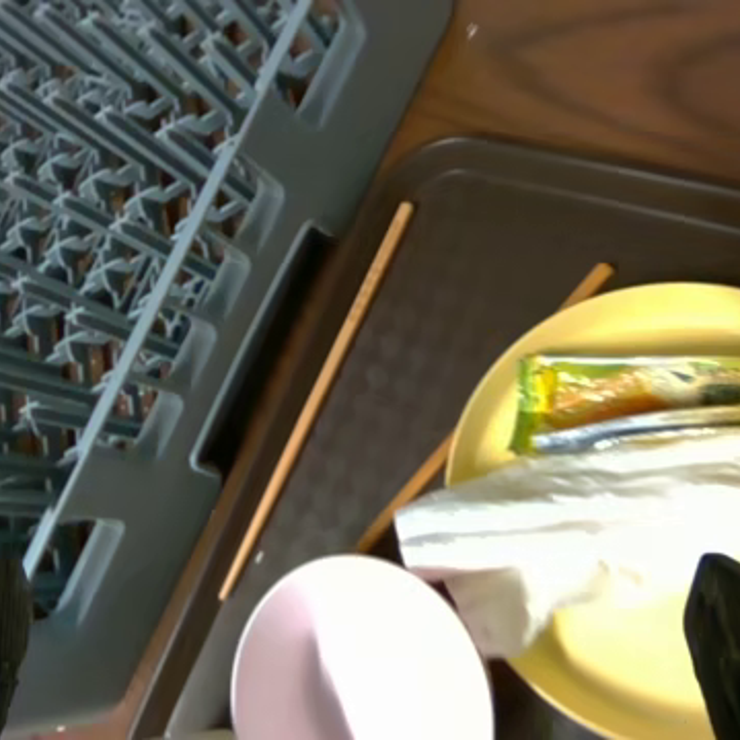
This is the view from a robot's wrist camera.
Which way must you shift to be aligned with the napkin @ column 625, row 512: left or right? right
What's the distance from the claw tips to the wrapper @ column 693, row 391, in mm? 226
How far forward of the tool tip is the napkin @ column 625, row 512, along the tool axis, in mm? 158
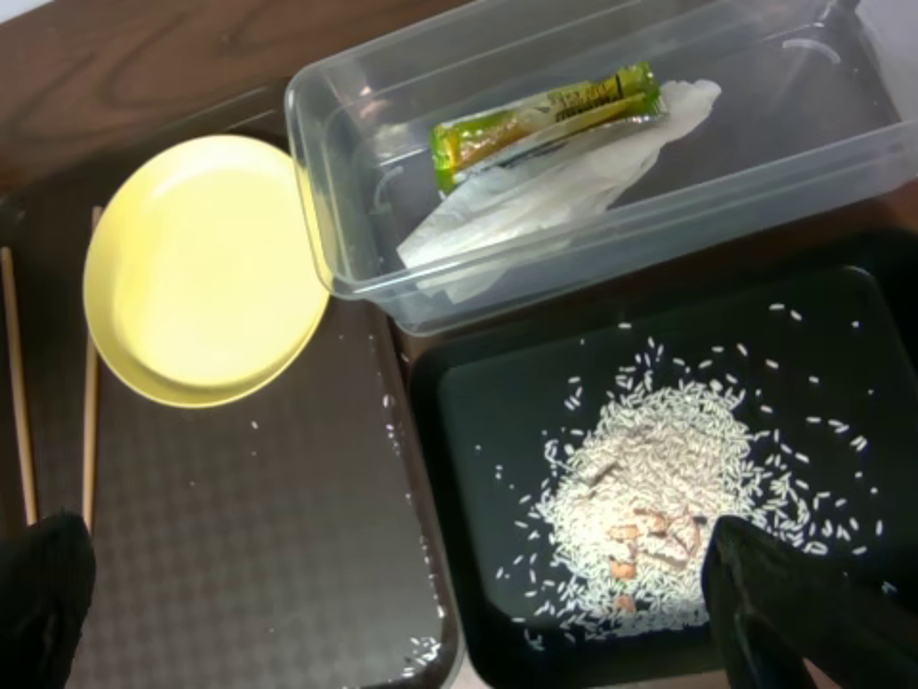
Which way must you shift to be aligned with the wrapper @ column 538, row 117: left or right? right
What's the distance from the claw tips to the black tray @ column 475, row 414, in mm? 283
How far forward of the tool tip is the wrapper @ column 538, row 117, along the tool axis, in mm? 316
